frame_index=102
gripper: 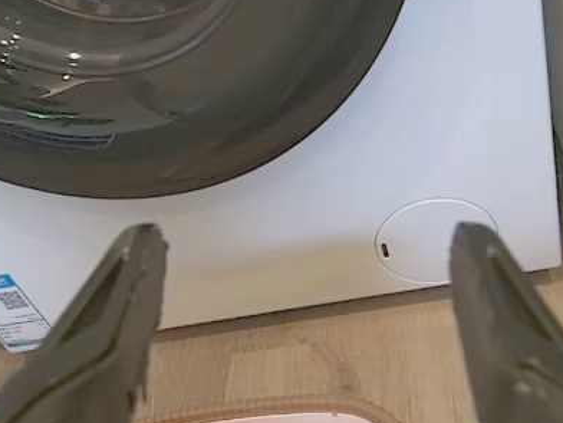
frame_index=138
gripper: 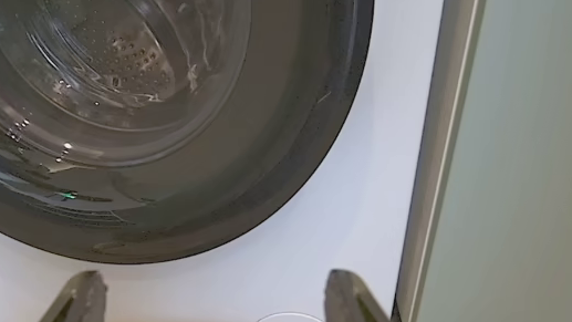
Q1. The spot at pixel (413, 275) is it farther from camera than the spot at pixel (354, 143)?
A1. yes

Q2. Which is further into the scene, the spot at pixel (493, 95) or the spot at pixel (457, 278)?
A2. the spot at pixel (457, 278)

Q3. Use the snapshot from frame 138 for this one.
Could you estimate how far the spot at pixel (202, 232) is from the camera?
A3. 53.0 centimetres

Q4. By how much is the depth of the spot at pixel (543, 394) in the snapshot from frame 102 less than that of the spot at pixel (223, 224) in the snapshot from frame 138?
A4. 44.1 centimetres

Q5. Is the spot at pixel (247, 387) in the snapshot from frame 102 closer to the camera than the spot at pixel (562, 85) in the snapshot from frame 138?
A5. no

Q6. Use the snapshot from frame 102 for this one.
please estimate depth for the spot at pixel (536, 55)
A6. 52.4 centimetres

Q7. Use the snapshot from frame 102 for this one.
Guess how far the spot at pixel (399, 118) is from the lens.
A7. 56.3 centimetres

